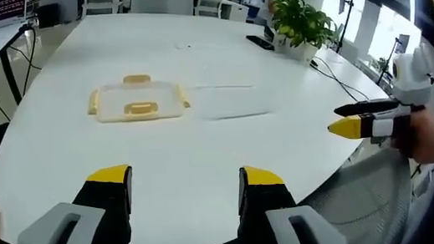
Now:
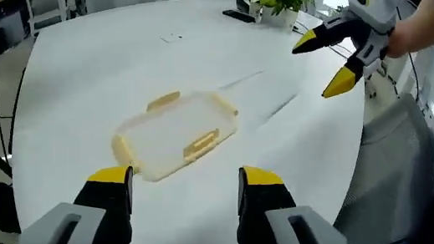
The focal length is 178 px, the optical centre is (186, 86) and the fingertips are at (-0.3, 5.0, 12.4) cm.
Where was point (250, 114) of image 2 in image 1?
[202, 110]
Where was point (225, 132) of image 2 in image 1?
[168, 112]
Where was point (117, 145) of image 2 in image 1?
[93, 96]
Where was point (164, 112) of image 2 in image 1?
[135, 88]
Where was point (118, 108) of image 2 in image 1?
[108, 77]
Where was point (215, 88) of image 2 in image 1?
[187, 85]
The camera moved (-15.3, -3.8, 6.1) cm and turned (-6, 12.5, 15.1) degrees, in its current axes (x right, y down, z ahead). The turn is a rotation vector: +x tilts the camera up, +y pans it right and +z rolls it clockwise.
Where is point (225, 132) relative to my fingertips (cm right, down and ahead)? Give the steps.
Same point in image 1: (168, 112)
Lens distortion: small
Corrected for the turn = (168, 112) rotated by (6, -12.5, -15.1) degrees = (133, 103)
Disparity in x = 133 - 225 = -92 px
Pixels from centre = 133 - 186 = -53 px
Depth = (focal length * move right - pixels from centre * move ahead) / disparity = (178 * (-15.3) - (-53) * 6.1) / (-92) = (-2723.4 - (-323.3)) / (-92) = -2400.1 / (-92) = 26.1 cm
Right of the camera: about 6.0 cm
Down from the camera: about 7.0 cm
Offset = (right, down, depth) - fingertips = (6.0, 7.0, 26.1) - (-0.3, 5.0, 12.4) = (6.3, 2.0, 13.7) cm
Would closing now pinch that exact spot? no
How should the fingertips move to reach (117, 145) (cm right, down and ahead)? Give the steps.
Same point in image 1: (93, 96)
Lens distortion: too large to triangulate
Estimated depth: about 23.5 cm
Right of the camera: about -10.0 cm
Down from the camera: about 8.6 cm
Offset = (right, down, depth) - fingertips = (-10.0, 8.6, 23.5) - (-0.3, 5.0, 12.4) = (-9.7, 3.6, 11.1) cm
Would closing now pinch that exact spot? no
